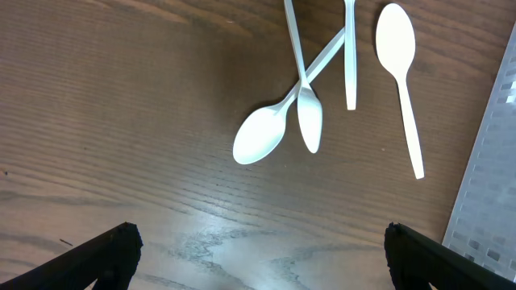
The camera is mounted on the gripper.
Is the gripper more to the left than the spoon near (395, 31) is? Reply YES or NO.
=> YES
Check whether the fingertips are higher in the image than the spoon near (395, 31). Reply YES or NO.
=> NO
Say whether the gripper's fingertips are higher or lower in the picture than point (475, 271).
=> higher
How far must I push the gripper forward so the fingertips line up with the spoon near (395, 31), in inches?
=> roughly 7.6 in
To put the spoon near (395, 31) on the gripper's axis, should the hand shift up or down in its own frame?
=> up
